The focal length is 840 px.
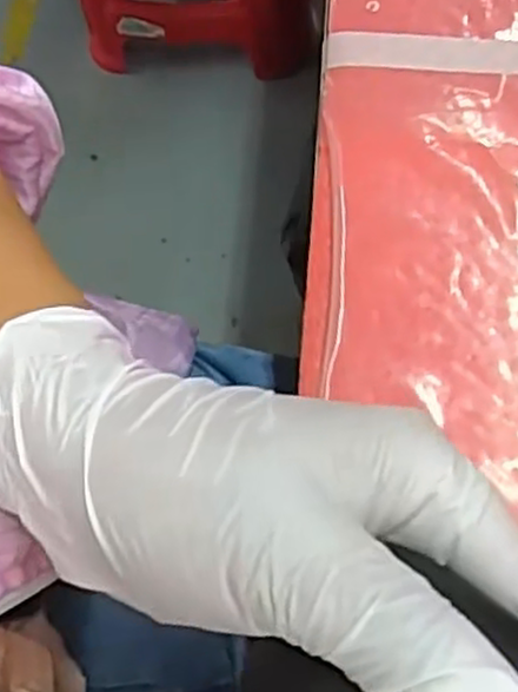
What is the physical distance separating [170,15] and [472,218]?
1.036m

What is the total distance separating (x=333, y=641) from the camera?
0.512 feet

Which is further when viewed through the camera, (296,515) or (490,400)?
(490,400)

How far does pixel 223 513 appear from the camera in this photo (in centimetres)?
16.8

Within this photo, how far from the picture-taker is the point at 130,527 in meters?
0.176

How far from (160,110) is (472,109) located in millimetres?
1139

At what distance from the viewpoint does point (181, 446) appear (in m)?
0.179

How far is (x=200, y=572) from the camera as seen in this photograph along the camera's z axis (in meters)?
0.168

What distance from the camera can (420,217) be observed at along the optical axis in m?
0.325

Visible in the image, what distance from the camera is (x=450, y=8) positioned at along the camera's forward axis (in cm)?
36.3

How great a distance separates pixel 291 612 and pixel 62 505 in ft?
0.192

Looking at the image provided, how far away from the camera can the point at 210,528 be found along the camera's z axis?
16.8 cm

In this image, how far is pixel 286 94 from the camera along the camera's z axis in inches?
52.33

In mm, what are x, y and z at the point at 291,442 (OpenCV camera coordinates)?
(7, 20, 177)

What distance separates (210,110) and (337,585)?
1.304 meters

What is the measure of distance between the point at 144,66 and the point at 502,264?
1187 millimetres

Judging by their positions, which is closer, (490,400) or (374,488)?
(374,488)

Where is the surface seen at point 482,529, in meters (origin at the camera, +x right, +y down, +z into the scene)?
(0.048, 0.039, 0.181)

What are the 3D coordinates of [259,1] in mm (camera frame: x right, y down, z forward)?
(1, -507, 1210)
